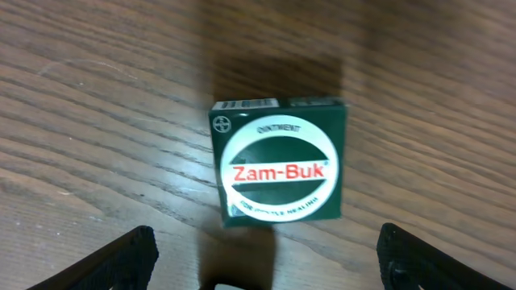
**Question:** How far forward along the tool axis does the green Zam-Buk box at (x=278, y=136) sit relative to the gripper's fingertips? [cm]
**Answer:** 3.9 cm.

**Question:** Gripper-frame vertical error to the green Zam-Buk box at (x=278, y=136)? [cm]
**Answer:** 2.3 cm up.

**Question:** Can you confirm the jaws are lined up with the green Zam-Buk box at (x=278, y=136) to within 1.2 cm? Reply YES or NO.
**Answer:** NO.

